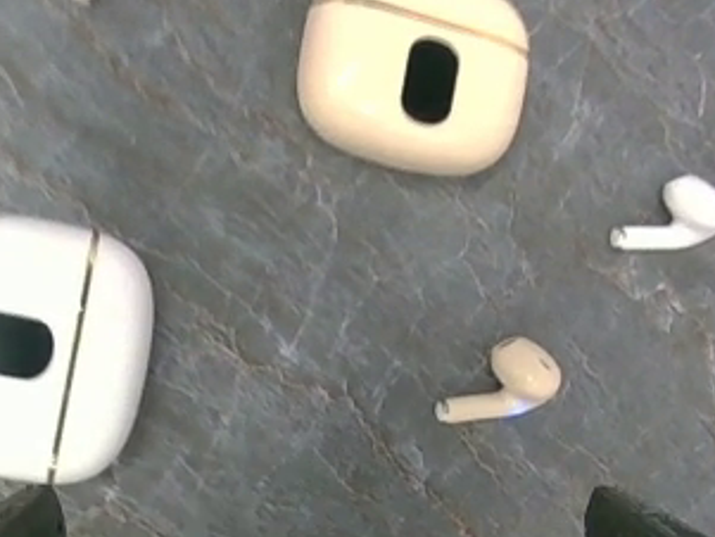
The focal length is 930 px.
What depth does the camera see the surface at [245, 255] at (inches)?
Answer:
8.6 inches.
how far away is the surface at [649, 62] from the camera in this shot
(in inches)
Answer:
10.2 inches.
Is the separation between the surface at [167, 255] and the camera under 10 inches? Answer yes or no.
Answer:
Yes.
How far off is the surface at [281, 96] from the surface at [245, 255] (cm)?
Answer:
3.9 centimeters.
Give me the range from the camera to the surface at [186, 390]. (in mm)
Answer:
211 millimeters.
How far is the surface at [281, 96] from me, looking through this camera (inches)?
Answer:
8.9 inches.
